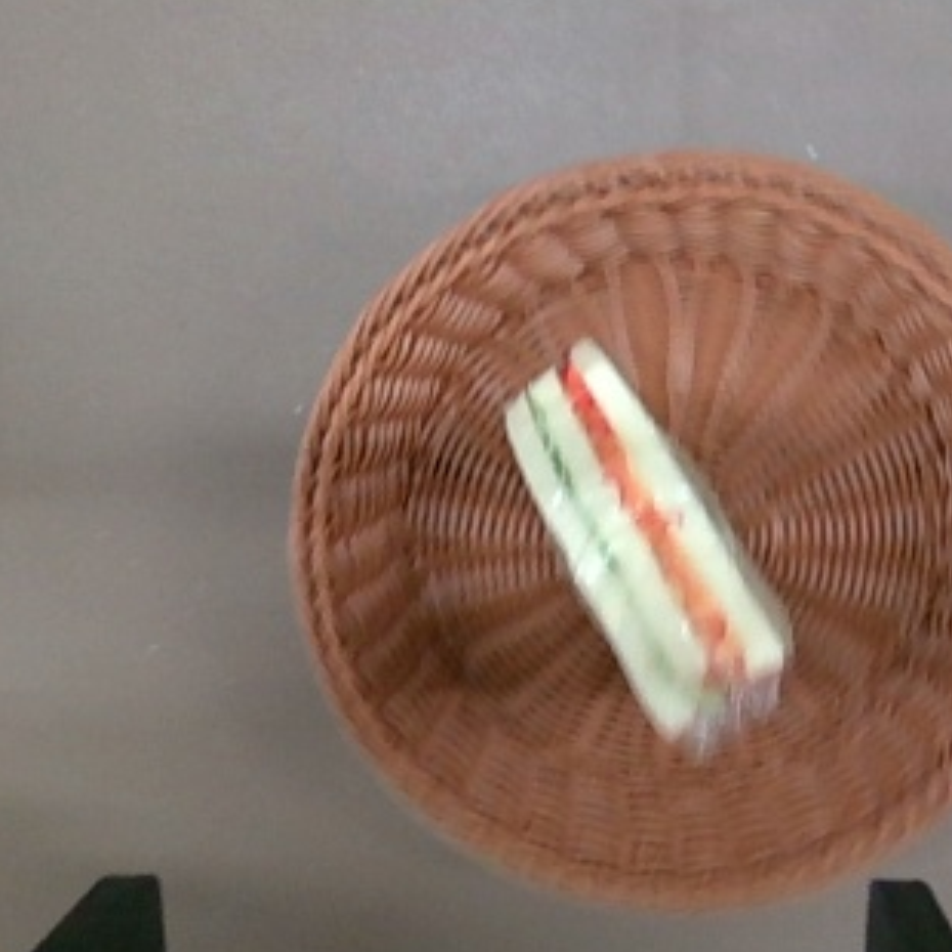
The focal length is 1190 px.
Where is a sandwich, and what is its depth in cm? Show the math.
Position in the image: (643, 548)
Edge pixels: (574, 588), (711, 506)
Apparent span = sqrt((711 - 574)^2 + (588 - 506)^2) = 160 px
True span ≈ 5.5 cm
Depth = focal length * true span / apparent span = 1190 * 5.5 / 160 = 40.9 cm
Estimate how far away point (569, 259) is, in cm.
44.7
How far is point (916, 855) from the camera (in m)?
0.533
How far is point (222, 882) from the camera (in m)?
0.541
